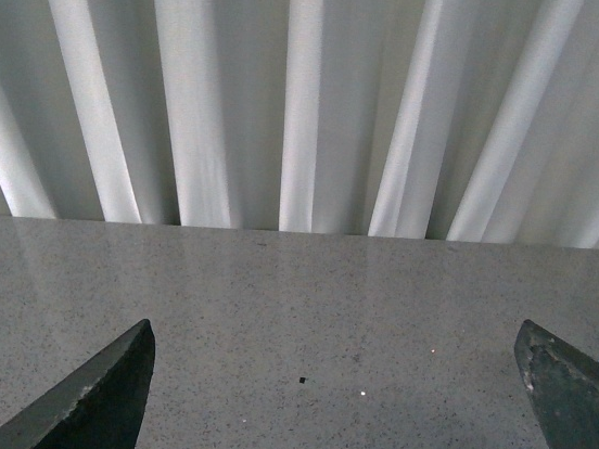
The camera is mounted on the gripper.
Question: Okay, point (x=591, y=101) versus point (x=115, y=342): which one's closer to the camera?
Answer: Point (x=115, y=342), I think.

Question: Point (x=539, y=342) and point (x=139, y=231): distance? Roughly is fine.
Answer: Approximately 64 cm.

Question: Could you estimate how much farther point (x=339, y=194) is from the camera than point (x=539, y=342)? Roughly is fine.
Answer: 55 cm.

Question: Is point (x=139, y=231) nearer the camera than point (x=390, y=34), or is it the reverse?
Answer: Point (x=390, y=34) is closer.

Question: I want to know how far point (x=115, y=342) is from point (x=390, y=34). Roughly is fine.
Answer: Just about 54 cm.

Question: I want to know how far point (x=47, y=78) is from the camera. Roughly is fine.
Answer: Approximately 59 cm.

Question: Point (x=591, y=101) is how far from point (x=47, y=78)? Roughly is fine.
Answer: 71 cm

